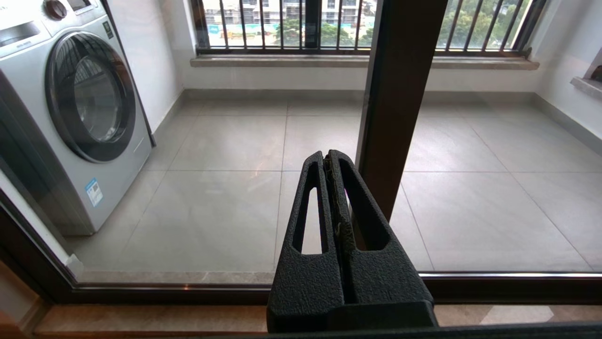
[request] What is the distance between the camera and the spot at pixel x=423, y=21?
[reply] 15.6 in.
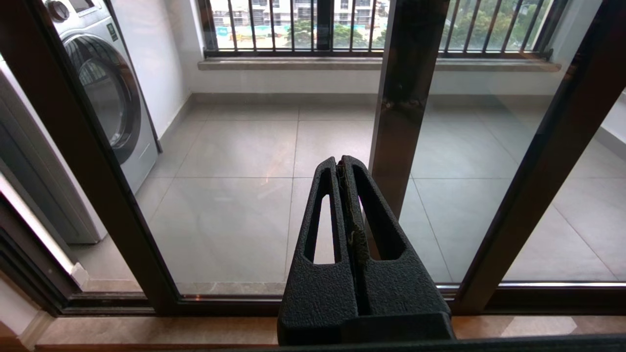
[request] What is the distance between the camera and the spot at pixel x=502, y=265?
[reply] 27.7 in.
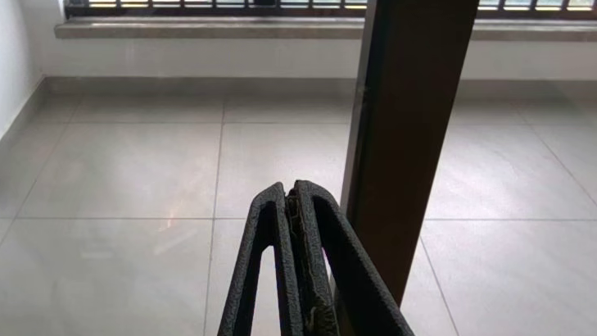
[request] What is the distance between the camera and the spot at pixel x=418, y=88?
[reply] 19.3 in.
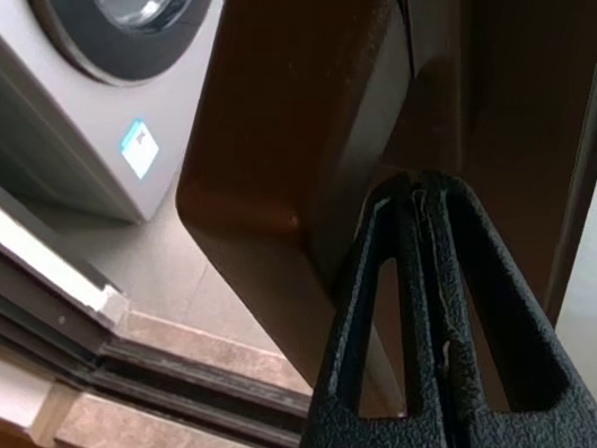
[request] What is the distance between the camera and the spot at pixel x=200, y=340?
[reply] 52.7 in.
